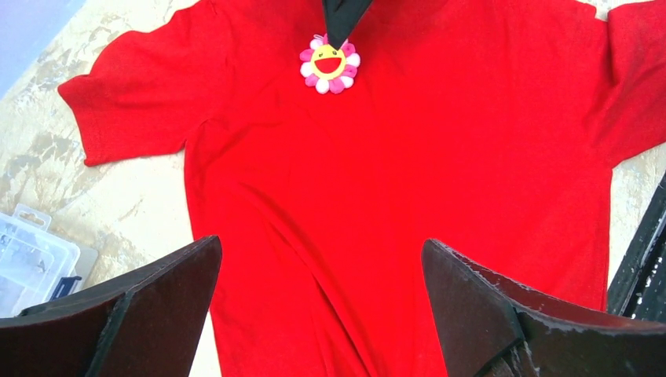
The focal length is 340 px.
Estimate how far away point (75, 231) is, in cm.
37.7
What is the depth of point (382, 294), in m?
0.338
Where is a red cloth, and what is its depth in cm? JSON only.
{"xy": [505, 98], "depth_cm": 37.8}
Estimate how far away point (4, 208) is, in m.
0.388
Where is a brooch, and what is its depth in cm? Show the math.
Pixel: (329, 66)
Edge pixels: (300, 59), (356, 72)
Apparent size = √((356 − 300)² + (72 − 59)²) = 57 px
Physical size ≈ 6.7 cm
Depth = focal length × physical size ÷ apparent size = 340 × 6.7 ÷ 57 = 40.0 cm
